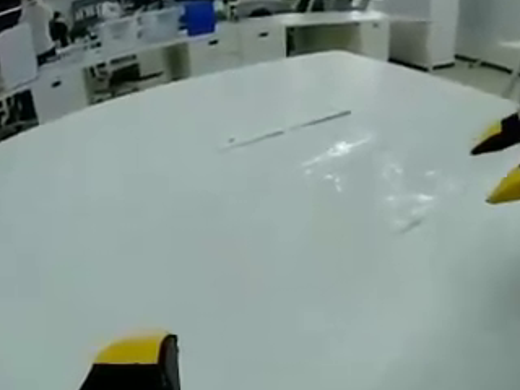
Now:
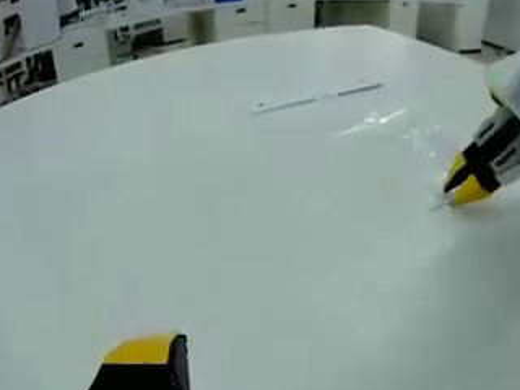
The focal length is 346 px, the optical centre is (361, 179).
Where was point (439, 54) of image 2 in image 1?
[410, 75]
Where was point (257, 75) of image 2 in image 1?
[231, 109]
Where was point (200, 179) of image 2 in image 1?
[181, 215]
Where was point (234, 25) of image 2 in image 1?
[208, 57]
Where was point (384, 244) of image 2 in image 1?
[358, 267]
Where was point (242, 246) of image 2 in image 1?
[224, 277]
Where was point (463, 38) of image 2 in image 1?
[436, 53]
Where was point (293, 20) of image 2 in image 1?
[265, 49]
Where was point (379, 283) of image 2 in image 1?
[355, 304]
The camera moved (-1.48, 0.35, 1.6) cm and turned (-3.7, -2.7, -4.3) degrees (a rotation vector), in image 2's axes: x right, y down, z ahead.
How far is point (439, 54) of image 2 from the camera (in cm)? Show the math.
Same point in image 1: (410, 75)
Lens distortion: too large to triangulate
Depth by eye ≈ 102.1 cm
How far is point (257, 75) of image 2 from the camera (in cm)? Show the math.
Same point in image 1: (231, 109)
Lens distortion: too large to triangulate
Depth by eye ≈ 74.4 cm
